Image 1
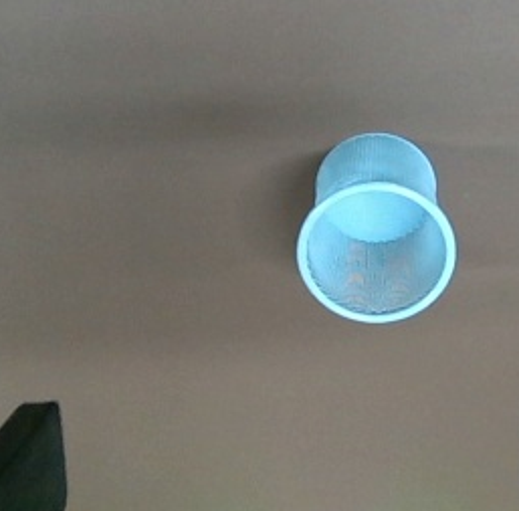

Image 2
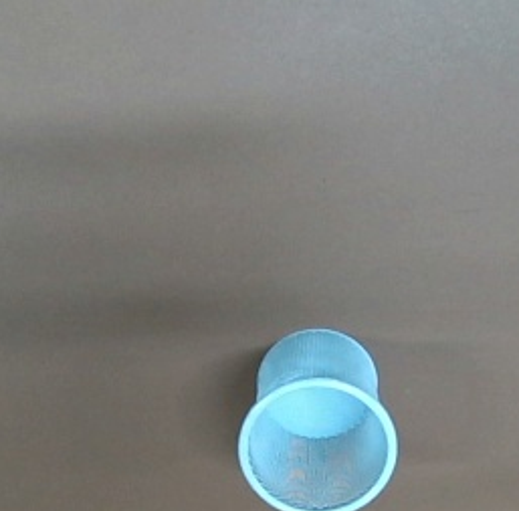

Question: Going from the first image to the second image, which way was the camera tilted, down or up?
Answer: up

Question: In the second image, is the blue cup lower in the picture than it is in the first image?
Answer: yes

